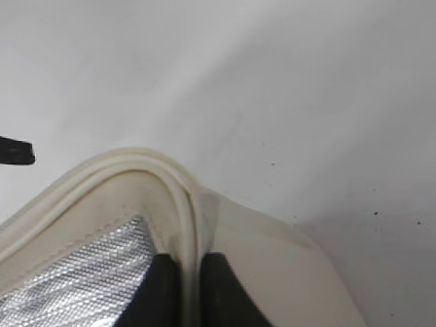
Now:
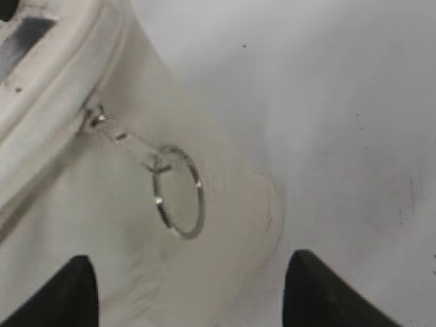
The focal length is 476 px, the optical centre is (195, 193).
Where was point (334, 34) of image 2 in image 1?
out of view
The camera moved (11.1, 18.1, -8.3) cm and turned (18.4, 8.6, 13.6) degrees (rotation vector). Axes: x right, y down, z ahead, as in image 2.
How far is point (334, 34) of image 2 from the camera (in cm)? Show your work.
Same point in image 1: out of view, so can't triangulate
Depth ~ 25.9 cm
